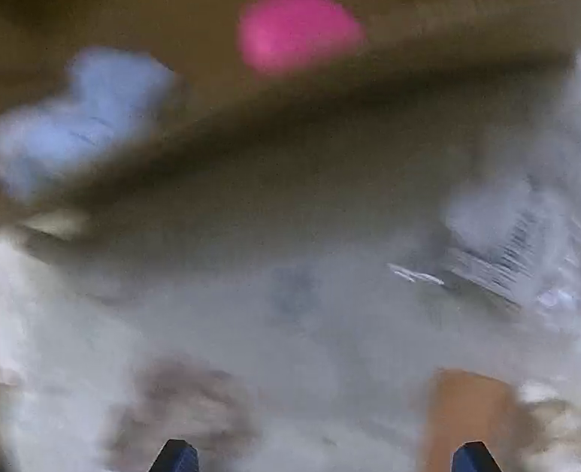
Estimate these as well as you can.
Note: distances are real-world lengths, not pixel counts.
Q1. Measure the spot at pixel (521, 271) to the spot at pixel (565, 453), straight line.
A1. ~6.0 centimetres.

Q2. Measure the spot at pixel (480, 92) to the spot at pixel (86, 381), straight line.
A2. ~24.9 centimetres.

Q3. Measure the spot at pixel (237, 422) to the spot at pixel (188, 428), straight line.
A3. ~3.0 centimetres.

